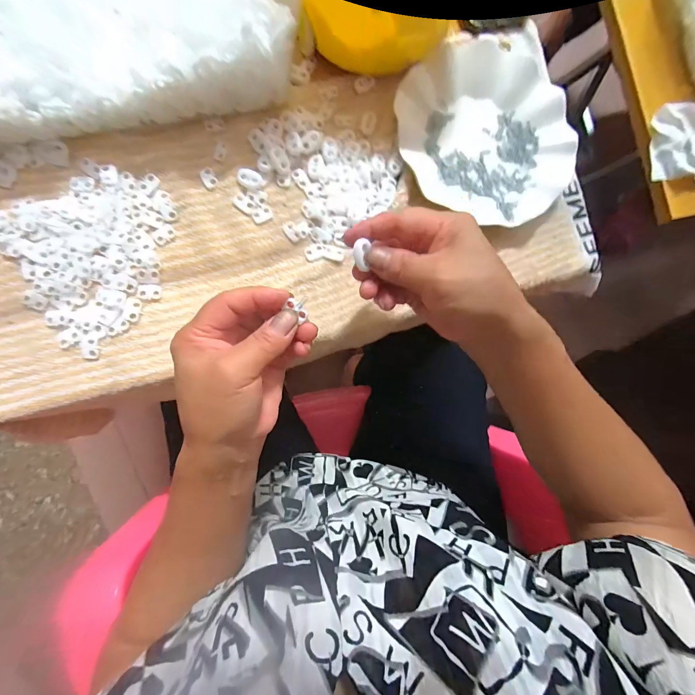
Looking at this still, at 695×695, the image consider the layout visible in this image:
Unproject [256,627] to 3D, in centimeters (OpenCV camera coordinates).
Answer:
(-4.7, 14.6, 16.6)

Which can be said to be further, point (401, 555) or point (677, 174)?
point (677, 174)

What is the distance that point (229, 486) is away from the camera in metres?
0.226

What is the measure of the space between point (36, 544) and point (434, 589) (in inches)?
36.97

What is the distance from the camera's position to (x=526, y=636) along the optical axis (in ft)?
0.513

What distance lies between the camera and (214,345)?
0.202 metres

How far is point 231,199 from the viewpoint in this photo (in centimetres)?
29.2

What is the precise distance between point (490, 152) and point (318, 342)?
269 millimetres

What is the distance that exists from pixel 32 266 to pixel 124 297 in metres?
0.076

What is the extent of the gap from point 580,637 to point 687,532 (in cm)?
15.2

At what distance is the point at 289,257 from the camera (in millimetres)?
300

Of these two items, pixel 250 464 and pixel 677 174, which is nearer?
pixel 250 464

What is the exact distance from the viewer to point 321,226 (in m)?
0.303

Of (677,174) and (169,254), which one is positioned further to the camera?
(677,174)

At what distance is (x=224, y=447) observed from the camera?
203 millimetres

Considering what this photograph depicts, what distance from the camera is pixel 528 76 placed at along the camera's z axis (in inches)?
12.95

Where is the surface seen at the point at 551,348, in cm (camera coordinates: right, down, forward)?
(13.4, 0.0, 20.7)

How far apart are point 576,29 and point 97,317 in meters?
1.234

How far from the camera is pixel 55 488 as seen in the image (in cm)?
71.5

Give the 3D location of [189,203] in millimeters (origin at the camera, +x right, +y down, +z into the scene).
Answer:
(-143, -131, 291)

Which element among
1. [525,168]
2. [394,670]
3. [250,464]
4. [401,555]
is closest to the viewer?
[394,670]

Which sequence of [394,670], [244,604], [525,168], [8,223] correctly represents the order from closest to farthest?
[394,670] → [244,604] → [8,223] → [525,168]

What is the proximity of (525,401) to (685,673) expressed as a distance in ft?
0.496
